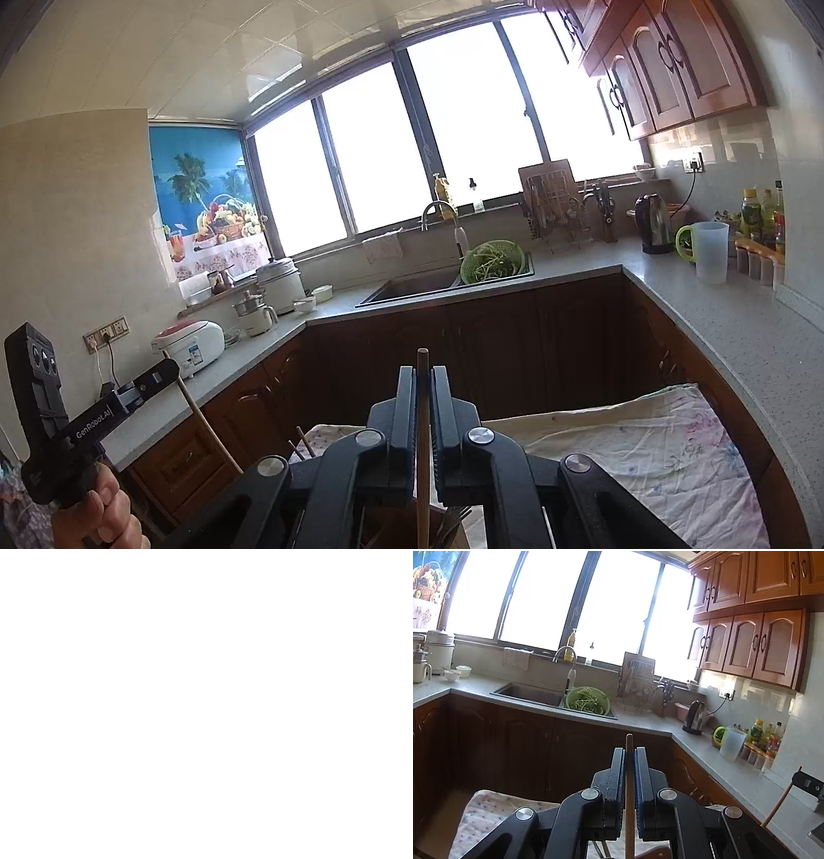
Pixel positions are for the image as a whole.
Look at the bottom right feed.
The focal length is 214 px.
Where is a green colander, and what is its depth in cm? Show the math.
Pixel: (587, 701)
Edge pixels: (566, 696), (609, 703)
Size in pixels = sqrt((609 - 566)^2 + (703 - 696)^2) = 44 px
Real size: about 30.3 cm
Depth = focal length * real size / size in pixels = 214 * 30.3 / 44 = 147.4 cm
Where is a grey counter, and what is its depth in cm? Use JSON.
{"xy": [479, 686], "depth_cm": 112.4}
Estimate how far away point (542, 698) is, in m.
1.378
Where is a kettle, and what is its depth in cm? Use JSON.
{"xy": [695, 716], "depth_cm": 138.2}
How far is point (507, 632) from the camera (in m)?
1.619
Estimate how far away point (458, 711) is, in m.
0.976
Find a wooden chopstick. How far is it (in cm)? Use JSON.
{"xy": [629, 845], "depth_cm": 9.9}
